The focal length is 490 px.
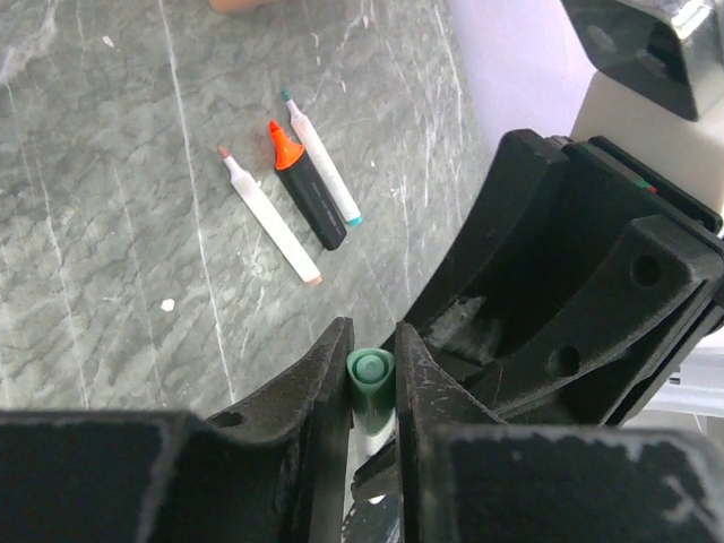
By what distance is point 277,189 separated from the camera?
0.330 meters

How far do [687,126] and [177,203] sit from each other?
23.5 cm

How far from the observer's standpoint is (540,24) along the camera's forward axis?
569 millimetres

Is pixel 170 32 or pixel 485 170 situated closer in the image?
pixel 170 32

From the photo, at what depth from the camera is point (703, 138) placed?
0.121 metres

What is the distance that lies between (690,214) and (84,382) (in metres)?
0.247

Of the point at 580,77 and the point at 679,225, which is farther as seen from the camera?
the point at 580,77

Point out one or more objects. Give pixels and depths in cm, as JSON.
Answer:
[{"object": "green cap", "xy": [371, 379], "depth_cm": 11.6}]

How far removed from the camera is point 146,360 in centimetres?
25.2

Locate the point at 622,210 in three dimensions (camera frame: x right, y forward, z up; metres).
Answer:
(0.074, 0.132, 0.017)

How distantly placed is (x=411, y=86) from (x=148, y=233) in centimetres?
32.0

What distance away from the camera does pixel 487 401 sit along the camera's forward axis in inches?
5.58

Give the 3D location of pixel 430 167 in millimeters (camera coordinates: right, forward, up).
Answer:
(73, 509, 109)

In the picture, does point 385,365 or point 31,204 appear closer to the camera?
point 385,365

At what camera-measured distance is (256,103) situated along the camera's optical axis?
316 millimetres

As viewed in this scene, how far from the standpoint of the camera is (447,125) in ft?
1.796

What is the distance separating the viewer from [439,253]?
1.706 feet

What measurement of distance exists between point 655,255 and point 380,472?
10.0 centimetres
